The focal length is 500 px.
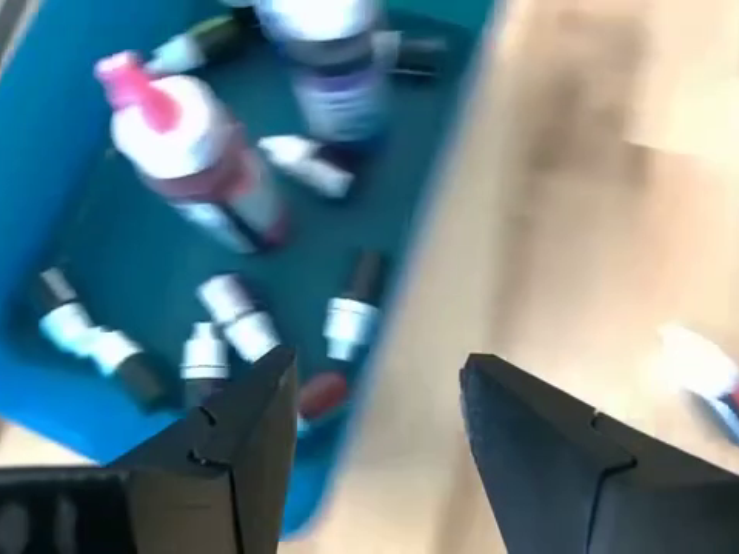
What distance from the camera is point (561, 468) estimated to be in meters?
0.070

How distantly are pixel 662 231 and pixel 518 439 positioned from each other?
0.185 m

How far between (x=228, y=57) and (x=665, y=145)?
0.717 ft

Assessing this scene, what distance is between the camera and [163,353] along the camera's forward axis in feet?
0.741

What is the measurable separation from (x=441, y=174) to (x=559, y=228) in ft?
0.194

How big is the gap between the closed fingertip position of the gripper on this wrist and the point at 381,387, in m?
0.112

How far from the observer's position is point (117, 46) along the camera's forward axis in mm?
240

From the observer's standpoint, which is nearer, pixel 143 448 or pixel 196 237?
pixel 143 448

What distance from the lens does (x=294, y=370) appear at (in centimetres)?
9.2

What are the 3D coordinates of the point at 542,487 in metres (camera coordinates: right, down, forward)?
(0.025, 0.031, 0.074)

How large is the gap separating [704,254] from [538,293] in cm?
7.2

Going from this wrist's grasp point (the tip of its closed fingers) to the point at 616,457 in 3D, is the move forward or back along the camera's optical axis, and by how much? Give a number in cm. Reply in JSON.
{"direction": "back", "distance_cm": 4.6}

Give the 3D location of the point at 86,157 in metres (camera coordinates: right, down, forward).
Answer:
(-0.143, -0.060, 0.242)

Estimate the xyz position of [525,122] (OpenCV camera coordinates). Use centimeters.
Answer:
(7.5, -7.4, 24.5)

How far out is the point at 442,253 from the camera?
9.13 inches

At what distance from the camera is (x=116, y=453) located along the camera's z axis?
0.520ft

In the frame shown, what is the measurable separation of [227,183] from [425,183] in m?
0.103

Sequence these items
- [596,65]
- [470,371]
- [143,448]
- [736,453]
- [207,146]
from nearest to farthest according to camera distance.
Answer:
1. [143,448]
2. [470,371]
3. [207,146]
4. [736,453]
5. [596,65]

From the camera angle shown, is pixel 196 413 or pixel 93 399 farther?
pixel 93 399

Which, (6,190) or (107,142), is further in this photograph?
(107,142)

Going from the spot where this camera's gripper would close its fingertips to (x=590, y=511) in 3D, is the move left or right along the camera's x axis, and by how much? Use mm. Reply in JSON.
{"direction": "right", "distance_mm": 25}

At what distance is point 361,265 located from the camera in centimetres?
21.3

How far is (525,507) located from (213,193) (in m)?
0.133

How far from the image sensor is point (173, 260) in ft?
0.778

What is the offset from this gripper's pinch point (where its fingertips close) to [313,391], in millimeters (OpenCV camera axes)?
(-26, 27, 92)

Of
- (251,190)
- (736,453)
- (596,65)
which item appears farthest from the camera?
(596,65)

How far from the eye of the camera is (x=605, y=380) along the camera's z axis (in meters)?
0.213
